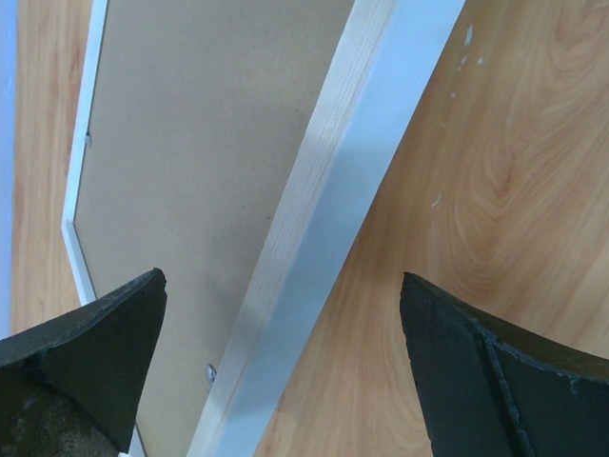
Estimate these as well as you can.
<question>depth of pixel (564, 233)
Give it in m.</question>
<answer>0.184 m or so.</answer>
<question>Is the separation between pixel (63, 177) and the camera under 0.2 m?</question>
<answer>no</answer>
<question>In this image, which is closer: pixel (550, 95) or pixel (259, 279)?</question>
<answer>I'd say pixel (259, 279).</answer>
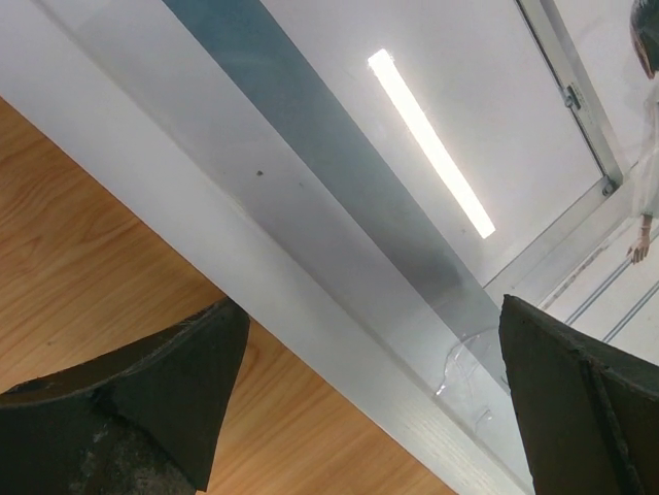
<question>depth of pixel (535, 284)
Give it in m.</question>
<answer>0.166 m or so.</answer>
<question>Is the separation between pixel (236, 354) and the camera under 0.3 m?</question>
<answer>yes</answer>
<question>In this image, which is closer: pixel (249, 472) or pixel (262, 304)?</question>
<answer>I'd say pixel (262, 304).</answer>
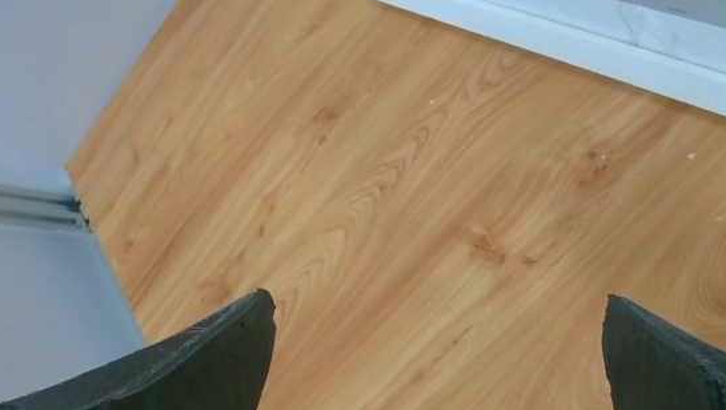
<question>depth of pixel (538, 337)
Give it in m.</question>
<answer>0.352 m or so.</answer>
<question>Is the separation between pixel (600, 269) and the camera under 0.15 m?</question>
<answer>no</answer>
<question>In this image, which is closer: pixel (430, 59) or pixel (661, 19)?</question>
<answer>I'd say pixel (661, 19).</answer>
